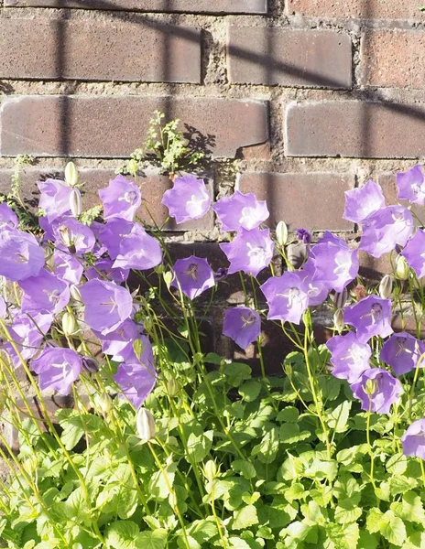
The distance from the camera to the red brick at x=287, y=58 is 1.003 meters.
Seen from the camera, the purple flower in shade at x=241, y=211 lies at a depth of 0.918 meters.
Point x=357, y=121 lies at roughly 1.006 meters from the camera.
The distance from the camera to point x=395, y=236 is 0.862 meters.
